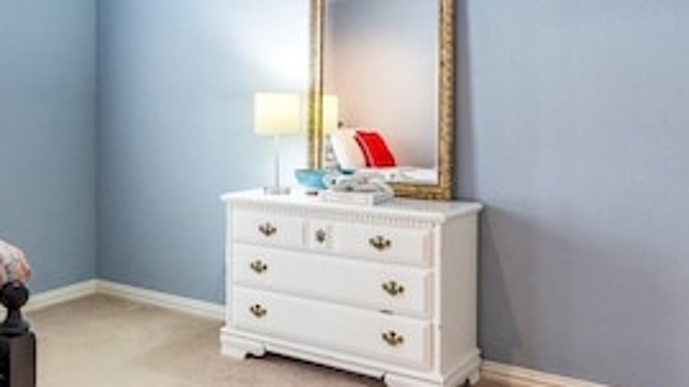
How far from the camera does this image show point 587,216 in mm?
3616

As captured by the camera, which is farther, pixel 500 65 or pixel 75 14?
pixel 75 14

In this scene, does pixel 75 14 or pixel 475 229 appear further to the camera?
pixel 75 14

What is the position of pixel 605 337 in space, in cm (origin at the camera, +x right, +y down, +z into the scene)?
(105, 57, 363)

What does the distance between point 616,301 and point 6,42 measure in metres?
3.35

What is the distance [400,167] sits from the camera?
393 centimetres

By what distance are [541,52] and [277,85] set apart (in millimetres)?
1397

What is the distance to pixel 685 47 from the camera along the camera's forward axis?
3.36 metres

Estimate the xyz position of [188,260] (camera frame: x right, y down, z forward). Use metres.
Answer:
(-0.93, 0.39, 4.69)

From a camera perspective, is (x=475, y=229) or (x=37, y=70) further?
(x=37, y=70)

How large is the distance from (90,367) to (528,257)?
2.05 m

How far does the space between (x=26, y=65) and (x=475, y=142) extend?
2562mm

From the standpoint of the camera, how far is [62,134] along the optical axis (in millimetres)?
4701

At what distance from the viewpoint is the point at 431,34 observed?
381 centimetres

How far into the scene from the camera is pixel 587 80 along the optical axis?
3.55 metres

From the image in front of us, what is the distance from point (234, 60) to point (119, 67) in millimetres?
891

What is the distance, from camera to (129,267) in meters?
4.92

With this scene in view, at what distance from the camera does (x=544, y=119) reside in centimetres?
366

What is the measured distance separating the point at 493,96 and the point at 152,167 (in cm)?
213

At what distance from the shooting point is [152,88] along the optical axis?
4.73 meters

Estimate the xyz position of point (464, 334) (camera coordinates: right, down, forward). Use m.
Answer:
(0.50, 0.60, 3.72)
